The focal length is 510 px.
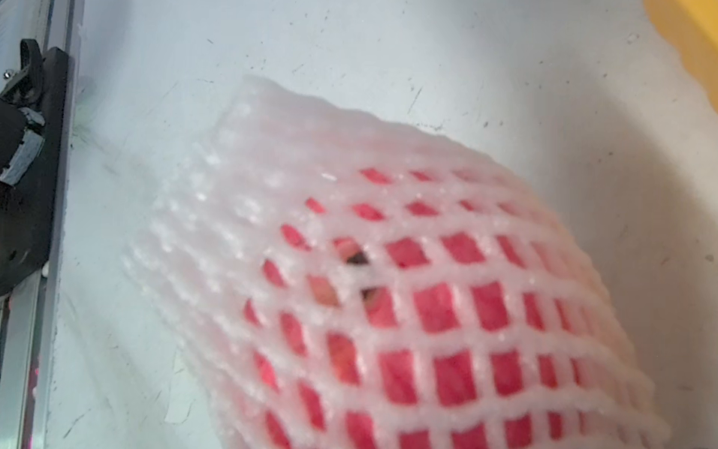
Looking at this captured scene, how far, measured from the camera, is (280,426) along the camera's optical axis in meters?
0.08

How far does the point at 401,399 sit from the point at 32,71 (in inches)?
17.36

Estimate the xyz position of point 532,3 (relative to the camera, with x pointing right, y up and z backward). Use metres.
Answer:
(0.070, 0.084, -0.192)

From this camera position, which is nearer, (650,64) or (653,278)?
(653,278)

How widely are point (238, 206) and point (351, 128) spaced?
0.02m

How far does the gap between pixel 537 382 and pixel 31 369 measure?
29.6cm

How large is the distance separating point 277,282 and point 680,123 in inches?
5.13

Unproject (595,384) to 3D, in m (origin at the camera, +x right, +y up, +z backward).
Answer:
(0.044, -0.027, -0.088)

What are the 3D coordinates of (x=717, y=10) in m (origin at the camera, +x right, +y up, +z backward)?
(0.066, 0.037, -0.081)

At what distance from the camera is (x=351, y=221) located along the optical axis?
8.4 cm

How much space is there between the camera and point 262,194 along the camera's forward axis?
3.65 inches

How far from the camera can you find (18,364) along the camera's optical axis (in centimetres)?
31.0

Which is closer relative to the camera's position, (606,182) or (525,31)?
(606,182)

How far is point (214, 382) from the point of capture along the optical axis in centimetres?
9.2

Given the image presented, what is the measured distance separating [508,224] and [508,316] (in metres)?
0.01

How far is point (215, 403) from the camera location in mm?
92

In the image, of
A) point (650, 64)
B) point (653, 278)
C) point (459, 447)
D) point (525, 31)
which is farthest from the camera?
point (525, 31)

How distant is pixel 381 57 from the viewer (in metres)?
0.23

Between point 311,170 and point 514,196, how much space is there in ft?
0.12

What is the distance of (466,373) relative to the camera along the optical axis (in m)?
0.08

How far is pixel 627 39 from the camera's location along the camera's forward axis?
161 millimetres

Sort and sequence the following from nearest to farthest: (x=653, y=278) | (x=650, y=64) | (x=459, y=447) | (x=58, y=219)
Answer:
(x=459, y=447)
(x=653, y=278)
(x=650, y=64)
(x=58, y=219)
